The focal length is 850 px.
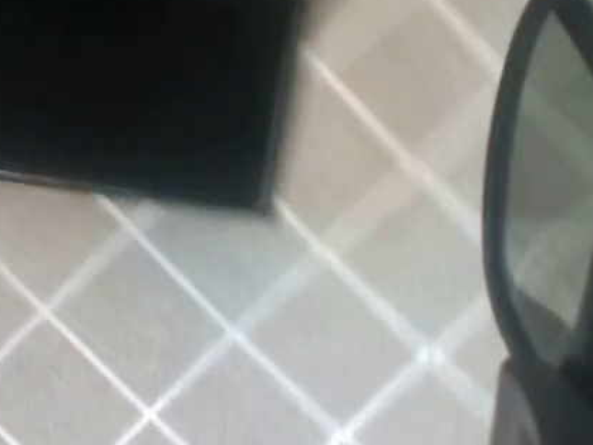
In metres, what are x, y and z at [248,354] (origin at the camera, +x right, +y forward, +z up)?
(-0.015, 0.266, -0.042)

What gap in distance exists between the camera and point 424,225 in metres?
0.264

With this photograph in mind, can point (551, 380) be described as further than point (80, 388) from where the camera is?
No

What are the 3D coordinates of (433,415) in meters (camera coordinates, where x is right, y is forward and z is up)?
(0.042, 0.266, -0.060)

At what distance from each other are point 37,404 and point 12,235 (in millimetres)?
55

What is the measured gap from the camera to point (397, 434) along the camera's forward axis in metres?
0.266

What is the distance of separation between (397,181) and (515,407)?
163 millimetres

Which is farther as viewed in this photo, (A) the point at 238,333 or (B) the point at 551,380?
(A) the point at 238,333

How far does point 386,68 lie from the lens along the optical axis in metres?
0.263

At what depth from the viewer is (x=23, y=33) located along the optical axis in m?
0.244

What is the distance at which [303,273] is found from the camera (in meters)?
0.265

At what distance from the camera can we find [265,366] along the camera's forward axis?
26.6 cm

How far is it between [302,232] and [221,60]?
0.058m

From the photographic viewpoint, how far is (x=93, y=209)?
26.5cm

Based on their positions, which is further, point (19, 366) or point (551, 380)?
point (19, 366)

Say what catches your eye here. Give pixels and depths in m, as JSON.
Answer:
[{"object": "case", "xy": [54, 39], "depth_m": 0.243}]

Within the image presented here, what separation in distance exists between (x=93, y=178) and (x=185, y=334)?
2.28 inches

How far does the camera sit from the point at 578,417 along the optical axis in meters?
0.100
